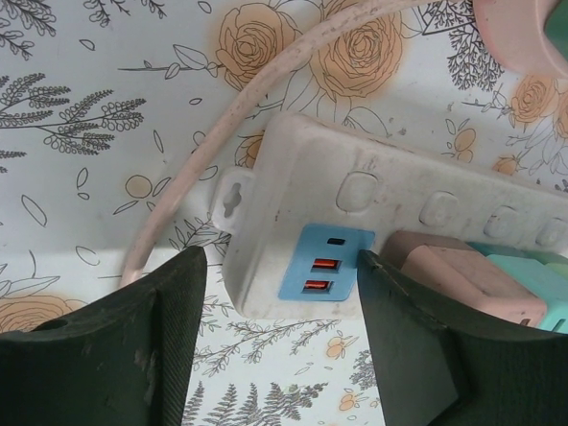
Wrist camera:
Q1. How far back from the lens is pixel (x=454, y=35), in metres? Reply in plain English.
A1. Pixel (x=454, y=35) appears at a camera distance of 0.157 m.

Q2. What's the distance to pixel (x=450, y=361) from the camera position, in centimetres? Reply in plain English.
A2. From the lens, pixel (x=450, y=361) is about 6.4 cm away.

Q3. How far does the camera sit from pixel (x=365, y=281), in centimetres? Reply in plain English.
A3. Pixel (x=365, y=281) sits 12.9 cm from the camera.

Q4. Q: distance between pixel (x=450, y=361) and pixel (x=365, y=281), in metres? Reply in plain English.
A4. distance from pixel (x=450, y=361) to pixel (x=365, y=281) is roughly 0.065 m

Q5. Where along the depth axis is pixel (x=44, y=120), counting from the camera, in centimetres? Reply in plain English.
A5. The z-distance from the camera to pixel (x=44, y=120) is 11.6 cm.

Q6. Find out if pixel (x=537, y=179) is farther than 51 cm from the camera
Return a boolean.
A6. false

